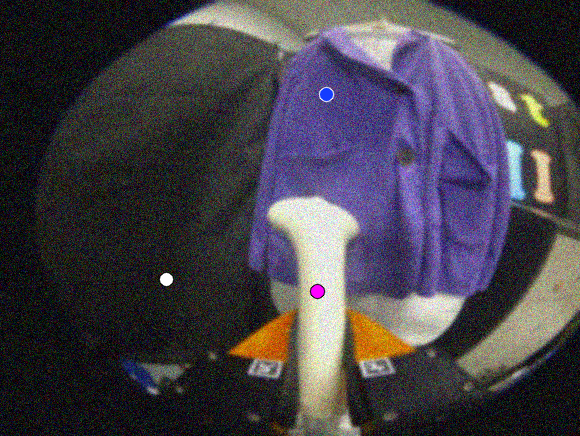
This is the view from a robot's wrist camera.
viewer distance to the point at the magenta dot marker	12 cm
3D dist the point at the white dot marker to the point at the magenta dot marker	79 cm
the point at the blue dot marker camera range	24 cm
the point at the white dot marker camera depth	66 cm
